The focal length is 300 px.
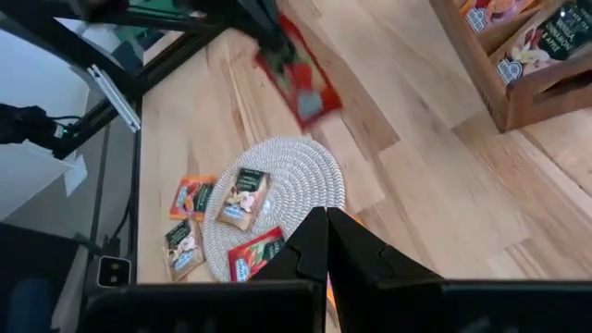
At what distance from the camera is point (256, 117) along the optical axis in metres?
0.448

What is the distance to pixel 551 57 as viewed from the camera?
23.4 centimetres

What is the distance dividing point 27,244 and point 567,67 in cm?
239.0

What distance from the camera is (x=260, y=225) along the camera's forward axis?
0.350 meters

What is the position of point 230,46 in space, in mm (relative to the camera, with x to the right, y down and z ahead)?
(-139, -232, 579)

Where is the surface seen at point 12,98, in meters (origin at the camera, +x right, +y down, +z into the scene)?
(-2.165, -0.504, 2.212)

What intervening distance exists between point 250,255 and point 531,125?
0.303 meters

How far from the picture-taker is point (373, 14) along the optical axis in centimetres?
42.5

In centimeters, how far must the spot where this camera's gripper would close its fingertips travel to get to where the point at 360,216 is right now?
20.2

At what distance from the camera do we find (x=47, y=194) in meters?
2.696

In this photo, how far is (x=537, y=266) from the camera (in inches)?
8.63

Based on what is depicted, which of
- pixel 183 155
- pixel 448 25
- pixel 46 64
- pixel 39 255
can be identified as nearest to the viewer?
pixel 448 25

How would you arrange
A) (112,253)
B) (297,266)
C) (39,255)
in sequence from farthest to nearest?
(39,255)
(112,253)
(297,266)

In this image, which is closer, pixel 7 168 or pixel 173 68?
pixel 173 68

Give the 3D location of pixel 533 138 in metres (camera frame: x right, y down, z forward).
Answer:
(0.201, -0.024, 0.257)

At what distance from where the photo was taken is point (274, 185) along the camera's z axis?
0.366 metres

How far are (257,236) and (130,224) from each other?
26.1 centimetres

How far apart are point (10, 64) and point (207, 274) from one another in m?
2.818

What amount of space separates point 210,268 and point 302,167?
6.58 inches

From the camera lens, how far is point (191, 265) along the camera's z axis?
14.93 inches

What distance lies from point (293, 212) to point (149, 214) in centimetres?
27.1

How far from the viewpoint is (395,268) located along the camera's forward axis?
62mm

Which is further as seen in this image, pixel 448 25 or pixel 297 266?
pixel 448 25

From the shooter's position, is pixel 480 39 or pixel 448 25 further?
pixel 448 25

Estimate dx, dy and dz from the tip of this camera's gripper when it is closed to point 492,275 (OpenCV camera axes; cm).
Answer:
(13.7, 6.6, 12.1)

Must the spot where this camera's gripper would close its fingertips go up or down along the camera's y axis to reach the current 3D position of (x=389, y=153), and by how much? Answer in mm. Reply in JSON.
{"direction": "up", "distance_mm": 32}

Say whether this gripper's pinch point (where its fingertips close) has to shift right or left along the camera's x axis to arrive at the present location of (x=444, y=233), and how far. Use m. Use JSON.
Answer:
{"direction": "right", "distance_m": 0.113}
